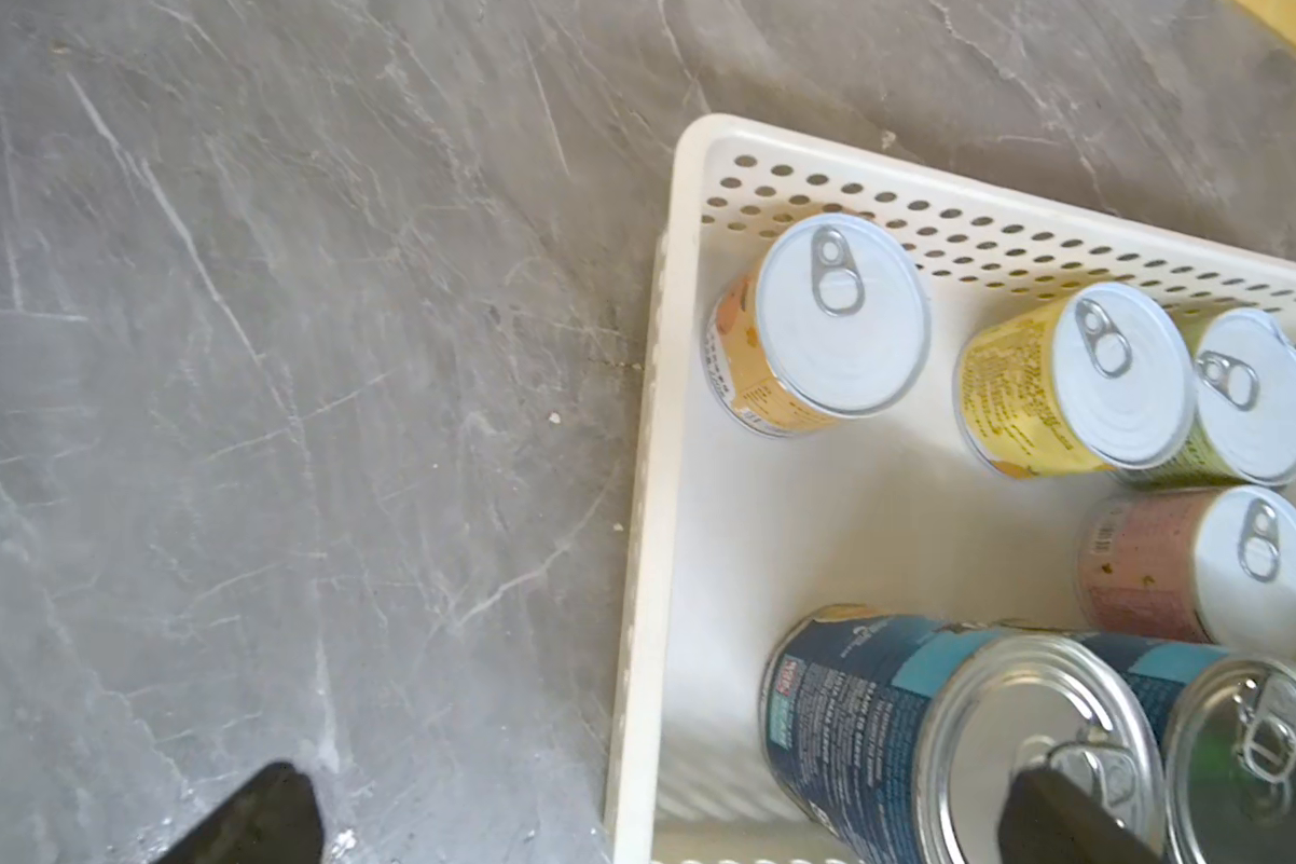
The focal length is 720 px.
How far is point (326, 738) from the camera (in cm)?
26.3
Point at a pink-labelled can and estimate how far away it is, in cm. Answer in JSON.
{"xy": [1199, 563], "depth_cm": 30.4}
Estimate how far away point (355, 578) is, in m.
0.274
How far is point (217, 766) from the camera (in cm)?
25.3
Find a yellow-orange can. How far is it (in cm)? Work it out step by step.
Position in the image: (1077, 379)
Opposite edges: (1067, 298), (1080, 472)
Size in the image = sqrt((1080 - 1067)**2 + (472 - 298)**2) = 174 px
Real size ~ 7.0 cm
Distance from the camera = focal length * real size / size in the image = 720 * 7.0 / 174 = 29.0 cm
